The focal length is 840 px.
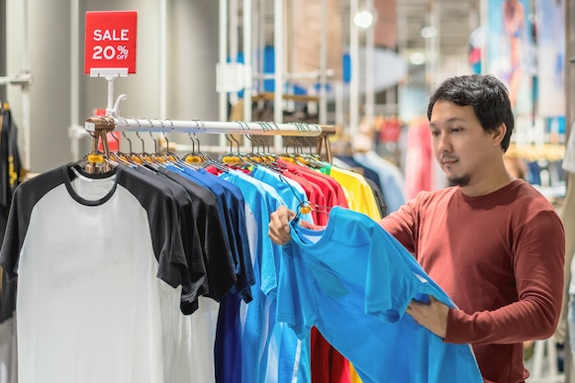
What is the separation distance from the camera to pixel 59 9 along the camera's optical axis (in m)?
4.82

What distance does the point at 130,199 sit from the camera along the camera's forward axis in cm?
243

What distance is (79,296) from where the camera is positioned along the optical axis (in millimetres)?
2500

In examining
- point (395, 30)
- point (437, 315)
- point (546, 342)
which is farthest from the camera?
point (395, 30)

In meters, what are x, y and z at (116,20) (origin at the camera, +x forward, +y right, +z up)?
(2.63, -0.54, 0.54)

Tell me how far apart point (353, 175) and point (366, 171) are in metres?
2.74

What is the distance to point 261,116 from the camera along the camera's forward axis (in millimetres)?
5996

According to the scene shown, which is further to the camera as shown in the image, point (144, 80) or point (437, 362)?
point (144, 80)

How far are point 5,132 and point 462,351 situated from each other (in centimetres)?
283

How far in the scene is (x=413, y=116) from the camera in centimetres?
1774

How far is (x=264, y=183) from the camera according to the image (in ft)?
9.05

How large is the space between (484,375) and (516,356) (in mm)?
103

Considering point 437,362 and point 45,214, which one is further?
point 45,214

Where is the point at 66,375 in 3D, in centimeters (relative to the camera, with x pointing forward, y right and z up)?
(251, -66, -55)

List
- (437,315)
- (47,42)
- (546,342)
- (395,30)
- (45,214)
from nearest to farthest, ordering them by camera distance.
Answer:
1. (437,315)
2. (45,214)
3. (47,42)
4. (546,342)
5. (395,30)

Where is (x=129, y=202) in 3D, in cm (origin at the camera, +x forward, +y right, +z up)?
(243, -46, -3)

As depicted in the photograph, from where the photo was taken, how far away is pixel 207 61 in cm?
608

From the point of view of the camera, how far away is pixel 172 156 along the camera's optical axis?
3.04 metres

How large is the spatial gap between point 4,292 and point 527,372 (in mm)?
2721

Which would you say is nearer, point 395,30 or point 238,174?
point 238,174

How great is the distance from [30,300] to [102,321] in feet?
0.76

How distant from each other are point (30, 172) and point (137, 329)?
2.10 m

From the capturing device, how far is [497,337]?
200 cm
